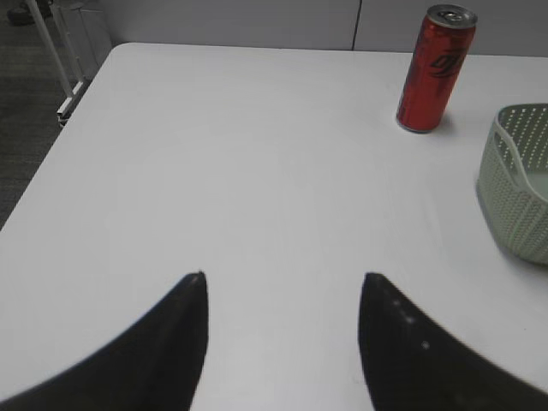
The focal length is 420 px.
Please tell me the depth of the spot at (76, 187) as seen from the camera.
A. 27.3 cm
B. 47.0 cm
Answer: B
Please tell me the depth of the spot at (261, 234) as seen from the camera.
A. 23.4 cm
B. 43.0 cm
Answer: B
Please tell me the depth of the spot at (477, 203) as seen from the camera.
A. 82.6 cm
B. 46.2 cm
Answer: B
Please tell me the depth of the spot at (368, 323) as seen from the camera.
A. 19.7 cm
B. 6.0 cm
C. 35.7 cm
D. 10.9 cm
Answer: D
